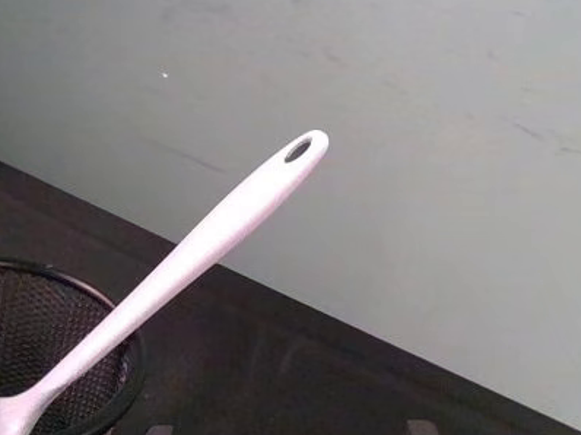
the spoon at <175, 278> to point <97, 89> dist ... 65.0 centimeters
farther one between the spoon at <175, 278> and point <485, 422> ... point <485, 422>
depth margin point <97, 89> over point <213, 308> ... 36.9 centimeters
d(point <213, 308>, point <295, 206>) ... 37.2 centimeters
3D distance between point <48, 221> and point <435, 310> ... 51.8 centimeters
